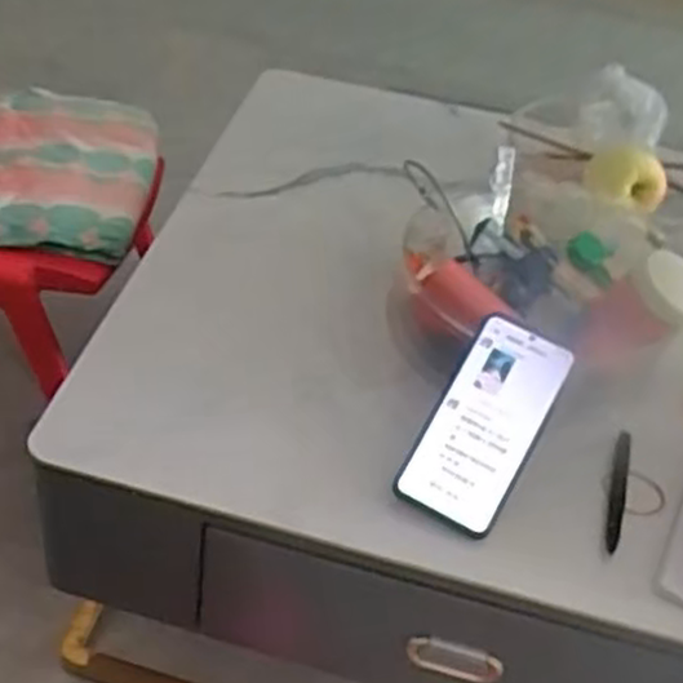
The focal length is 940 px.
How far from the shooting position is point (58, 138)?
1079 millimetres

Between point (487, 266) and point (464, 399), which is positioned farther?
point (487, 266)

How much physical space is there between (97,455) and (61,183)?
433mm

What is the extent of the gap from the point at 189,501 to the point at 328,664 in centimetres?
19.8

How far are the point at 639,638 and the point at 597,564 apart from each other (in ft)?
0.19

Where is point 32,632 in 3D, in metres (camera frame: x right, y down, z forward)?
(-0.328, 0.308, 0.954)

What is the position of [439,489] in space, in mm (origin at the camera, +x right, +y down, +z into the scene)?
(70, 110, 698)

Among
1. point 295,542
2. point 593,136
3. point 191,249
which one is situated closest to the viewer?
point 295,542

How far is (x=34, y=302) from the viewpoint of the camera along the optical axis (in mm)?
958

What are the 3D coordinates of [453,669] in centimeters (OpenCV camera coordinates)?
(8.5, 25.4, 72.6)

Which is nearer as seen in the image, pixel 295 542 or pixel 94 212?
pixel 295 542

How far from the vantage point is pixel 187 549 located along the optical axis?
2.318ft

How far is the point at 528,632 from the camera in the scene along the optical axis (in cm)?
68.5

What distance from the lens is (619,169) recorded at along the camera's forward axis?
97.1 cm

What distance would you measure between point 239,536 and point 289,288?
31.0 centimetres

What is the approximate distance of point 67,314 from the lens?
0.97 meters

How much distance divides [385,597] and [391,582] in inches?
0.66

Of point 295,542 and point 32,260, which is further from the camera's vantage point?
point 32,260

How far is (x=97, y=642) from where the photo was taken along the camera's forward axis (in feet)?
3.08

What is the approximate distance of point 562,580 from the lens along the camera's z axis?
67.9cm

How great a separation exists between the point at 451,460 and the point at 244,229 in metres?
0.34

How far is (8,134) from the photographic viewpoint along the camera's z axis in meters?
1.08

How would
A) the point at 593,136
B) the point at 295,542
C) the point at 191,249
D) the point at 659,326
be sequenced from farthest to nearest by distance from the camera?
the point at 593,136
the point at 191,249
the point at 659,326
the point at 295,542
